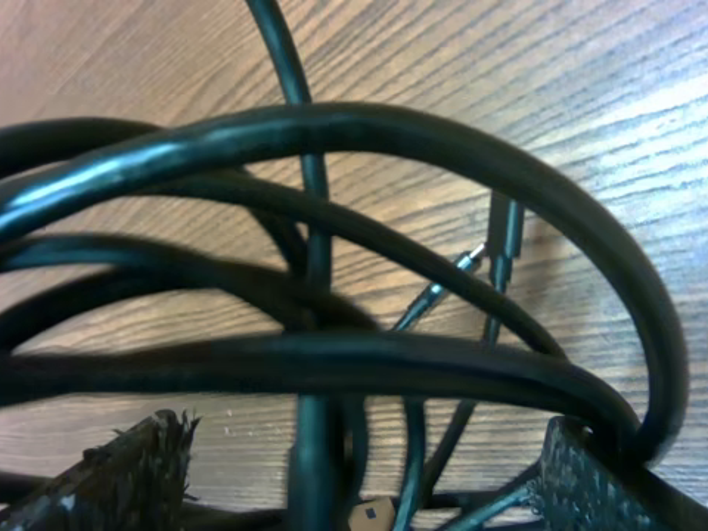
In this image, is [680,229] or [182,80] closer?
[680,229]

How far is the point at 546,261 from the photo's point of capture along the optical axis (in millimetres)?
179

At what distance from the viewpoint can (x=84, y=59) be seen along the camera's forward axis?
39.9 centimetres

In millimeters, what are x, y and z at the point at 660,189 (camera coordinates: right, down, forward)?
(104, -26, 157)

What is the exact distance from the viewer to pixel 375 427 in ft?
0.729

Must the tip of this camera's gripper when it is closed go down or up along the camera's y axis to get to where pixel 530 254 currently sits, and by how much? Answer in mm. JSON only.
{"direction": "up", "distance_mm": 39}

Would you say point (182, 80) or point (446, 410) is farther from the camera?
point (182, 80)

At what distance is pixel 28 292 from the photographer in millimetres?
451

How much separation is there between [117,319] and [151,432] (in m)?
0.307

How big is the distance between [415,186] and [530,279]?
6.5cm

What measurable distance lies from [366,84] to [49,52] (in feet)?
1.204

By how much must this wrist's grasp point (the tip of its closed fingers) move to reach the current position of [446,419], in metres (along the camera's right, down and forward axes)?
(0.036, 0.031, 0.107)

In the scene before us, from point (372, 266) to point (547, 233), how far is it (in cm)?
8.0

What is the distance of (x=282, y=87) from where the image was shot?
24.0 centimetres

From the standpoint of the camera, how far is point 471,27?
0.651 ft

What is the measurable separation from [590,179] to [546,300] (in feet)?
0.154

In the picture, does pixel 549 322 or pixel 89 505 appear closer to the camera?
pixel 89 505

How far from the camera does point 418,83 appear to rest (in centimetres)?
21.3

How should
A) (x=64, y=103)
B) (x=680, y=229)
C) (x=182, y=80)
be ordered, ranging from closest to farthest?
(x=680, y=229) < (x=182, y=80) < (x=64, y=103)

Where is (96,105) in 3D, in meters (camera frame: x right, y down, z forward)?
(-0.204, -0.127, 0.385)

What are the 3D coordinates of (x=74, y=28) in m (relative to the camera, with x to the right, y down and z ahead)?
(-0.237, -0.201, 0.412)

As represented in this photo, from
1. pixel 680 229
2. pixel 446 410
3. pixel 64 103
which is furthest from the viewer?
pixel 64 103

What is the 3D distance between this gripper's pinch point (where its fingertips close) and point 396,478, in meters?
0.135

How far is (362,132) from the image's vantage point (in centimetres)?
6.0

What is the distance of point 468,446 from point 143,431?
146 mm

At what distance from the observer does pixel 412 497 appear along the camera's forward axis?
205mm

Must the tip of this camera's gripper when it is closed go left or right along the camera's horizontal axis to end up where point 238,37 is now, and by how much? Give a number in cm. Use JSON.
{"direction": "left", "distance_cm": 7.2}
